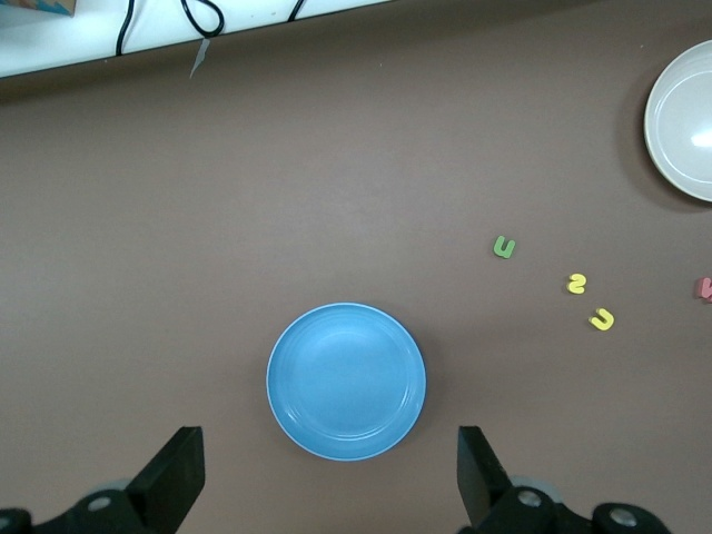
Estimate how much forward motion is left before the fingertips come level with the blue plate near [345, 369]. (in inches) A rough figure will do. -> 15
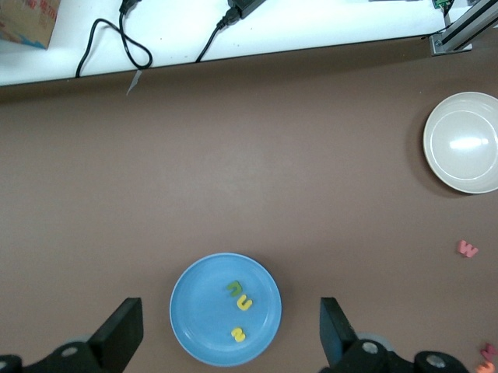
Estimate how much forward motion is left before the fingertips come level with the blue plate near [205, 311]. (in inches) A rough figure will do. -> 15
